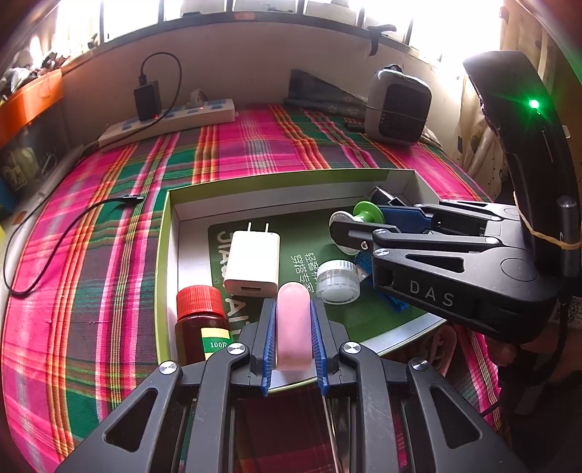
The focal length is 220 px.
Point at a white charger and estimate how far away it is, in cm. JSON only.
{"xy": [251, 273], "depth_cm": 13.0}
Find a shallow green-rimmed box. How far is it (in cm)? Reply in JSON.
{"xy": [192, 245], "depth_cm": 16.2}
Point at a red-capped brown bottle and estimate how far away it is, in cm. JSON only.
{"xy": [203, 327], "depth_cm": 9.6}
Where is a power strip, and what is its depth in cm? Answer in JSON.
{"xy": [215, 112], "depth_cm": 30.2}
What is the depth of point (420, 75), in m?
0.383
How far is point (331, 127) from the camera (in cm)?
34.6
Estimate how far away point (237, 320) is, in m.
0.130
